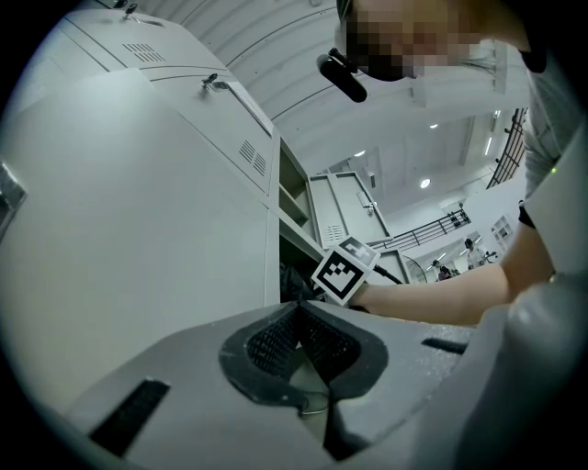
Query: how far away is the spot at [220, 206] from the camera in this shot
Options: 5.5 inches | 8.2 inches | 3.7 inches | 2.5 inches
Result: 5.5 inches
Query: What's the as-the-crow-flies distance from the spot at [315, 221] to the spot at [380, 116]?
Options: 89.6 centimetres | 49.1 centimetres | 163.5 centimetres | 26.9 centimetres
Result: 163.5 centimetres
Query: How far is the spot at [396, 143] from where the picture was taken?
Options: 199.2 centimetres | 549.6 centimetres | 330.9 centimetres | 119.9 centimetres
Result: 330.9 centimetres
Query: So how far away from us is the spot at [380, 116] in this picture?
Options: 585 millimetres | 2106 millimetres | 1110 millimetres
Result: 1110 millimetres
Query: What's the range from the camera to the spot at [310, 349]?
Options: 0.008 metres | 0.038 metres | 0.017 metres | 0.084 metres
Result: 0.084 metres
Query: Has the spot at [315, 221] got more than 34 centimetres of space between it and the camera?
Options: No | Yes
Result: Yes
